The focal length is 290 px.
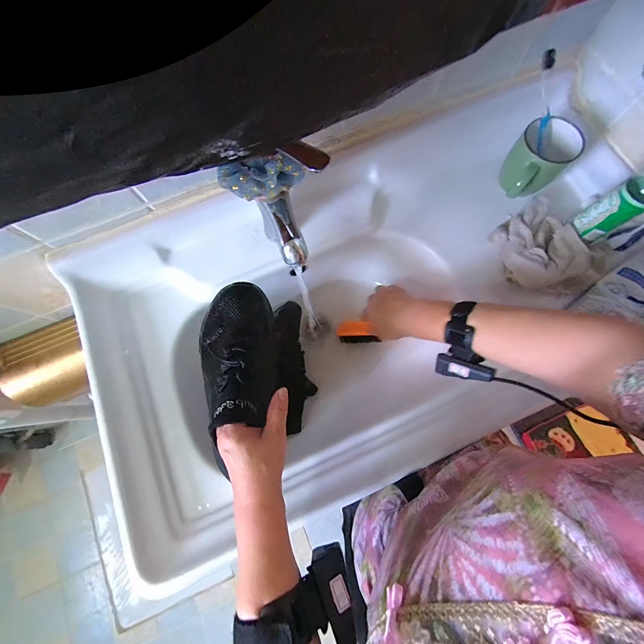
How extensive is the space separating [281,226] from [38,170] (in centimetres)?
20.2

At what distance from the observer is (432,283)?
519mm

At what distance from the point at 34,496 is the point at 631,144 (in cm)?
201.5

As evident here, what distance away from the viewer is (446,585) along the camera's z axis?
176 millimetres

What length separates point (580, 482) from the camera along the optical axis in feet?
0.562

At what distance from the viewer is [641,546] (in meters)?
0.137

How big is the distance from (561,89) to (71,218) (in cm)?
77.9

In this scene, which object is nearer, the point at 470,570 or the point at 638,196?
the point at 470,570

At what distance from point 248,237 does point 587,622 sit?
498 mm

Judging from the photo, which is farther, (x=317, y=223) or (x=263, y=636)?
(x=317, y=223)

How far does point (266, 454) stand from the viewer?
0.940 ft

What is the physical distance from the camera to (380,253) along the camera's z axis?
52.5 centimetres

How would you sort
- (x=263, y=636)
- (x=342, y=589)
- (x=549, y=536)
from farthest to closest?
(x=342, y=589)
(x=263, y=636)
(x=549, y=536)

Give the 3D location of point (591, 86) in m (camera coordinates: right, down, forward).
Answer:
(0.434, -0.380, 0.462)

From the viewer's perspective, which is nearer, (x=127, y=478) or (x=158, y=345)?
(x=127, y=478)

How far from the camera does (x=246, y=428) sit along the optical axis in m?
0.295

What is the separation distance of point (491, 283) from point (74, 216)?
24.55 inches

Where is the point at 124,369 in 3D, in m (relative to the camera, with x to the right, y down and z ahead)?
(-0.297, 0.071, 0.431)

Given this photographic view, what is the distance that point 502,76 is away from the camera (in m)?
0.426

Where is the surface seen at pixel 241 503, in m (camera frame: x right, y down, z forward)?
(-0.076, 0.173, 0.274)

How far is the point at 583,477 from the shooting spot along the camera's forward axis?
0.571 feet

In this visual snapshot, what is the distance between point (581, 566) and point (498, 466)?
78 millimetres

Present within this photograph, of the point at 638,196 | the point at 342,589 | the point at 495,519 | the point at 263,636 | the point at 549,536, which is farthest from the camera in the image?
the point at 638,196
